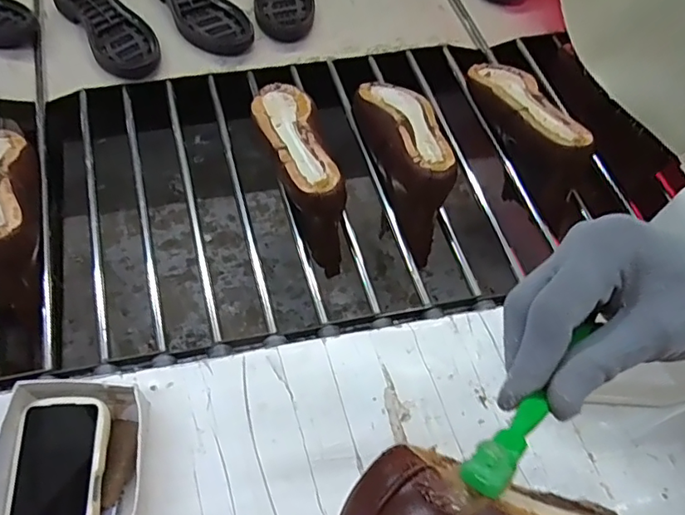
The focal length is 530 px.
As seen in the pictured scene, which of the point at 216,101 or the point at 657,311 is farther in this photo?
the point at 216,101

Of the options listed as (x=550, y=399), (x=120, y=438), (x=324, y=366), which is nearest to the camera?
(x=550, y=399)

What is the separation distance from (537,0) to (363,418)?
2.423ft

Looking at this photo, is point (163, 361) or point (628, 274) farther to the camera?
point (163, 361)

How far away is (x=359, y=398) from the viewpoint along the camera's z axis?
0.486m

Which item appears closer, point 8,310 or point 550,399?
point 550,399

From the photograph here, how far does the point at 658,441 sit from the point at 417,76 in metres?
0.566

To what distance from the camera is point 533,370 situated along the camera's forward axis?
9.19 inches

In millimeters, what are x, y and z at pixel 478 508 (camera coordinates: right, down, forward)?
(46, 86, 173)

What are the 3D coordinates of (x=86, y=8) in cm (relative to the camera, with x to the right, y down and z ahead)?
(-38.4, -36.4, 81.7)

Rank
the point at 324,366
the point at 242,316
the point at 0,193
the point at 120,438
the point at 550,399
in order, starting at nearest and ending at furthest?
1. the point at 550,399
2. the point at 120,438
3. the point at 324,366
4. the point at 0,193
5. the point at 242,316

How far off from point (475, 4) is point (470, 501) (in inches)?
35.68

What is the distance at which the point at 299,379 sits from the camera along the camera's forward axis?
49.1 cm

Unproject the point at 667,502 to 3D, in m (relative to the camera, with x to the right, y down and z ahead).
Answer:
(0.283, 0.216, 0.455)

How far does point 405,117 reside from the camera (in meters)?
0.668

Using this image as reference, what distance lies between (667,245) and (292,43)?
0.703 meters

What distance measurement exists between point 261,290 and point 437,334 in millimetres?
199

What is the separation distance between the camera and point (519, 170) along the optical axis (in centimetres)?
73.1

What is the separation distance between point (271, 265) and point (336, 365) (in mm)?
336

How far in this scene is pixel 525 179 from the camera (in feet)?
2.400

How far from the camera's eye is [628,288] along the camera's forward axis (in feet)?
0.771

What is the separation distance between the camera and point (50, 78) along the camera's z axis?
763 millimetres

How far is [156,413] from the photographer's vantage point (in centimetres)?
46.0
